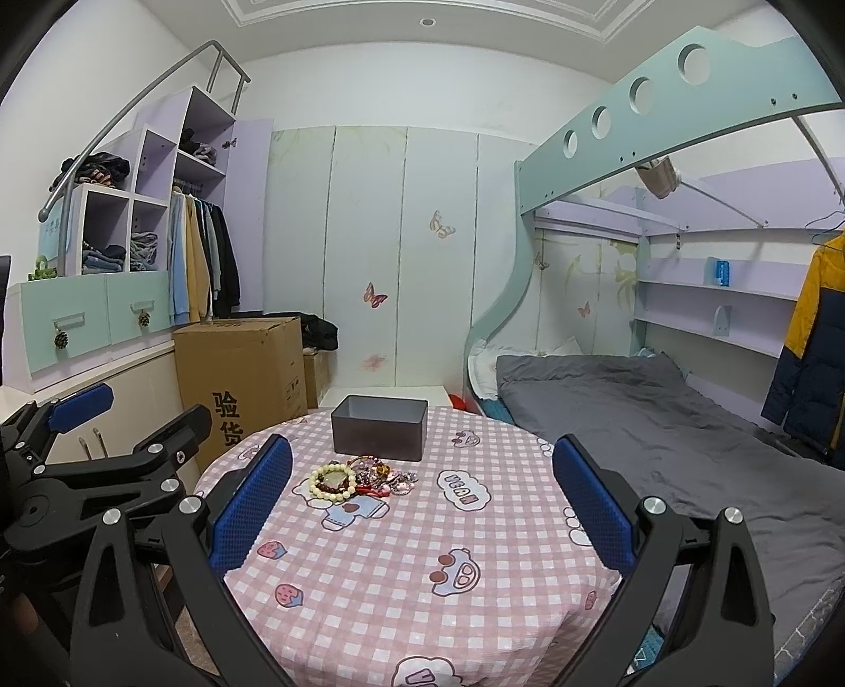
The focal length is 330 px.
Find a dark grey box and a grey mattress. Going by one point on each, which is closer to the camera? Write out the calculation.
Dark grey box: pixel (368, 425), depth ≈ 47.6 cm
Grey mattress: pixel (632, 411), depth ≈ 105.2 cm
Comparison: 47.6 < 105.2
Closer: dark grey box
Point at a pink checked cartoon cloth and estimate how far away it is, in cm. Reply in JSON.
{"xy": [453, 583], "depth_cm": 24.9}
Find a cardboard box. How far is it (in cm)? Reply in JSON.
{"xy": [242, 368], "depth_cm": 98.8}
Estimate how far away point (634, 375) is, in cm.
137.4
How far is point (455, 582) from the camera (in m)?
0.250
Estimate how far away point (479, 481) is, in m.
0.426
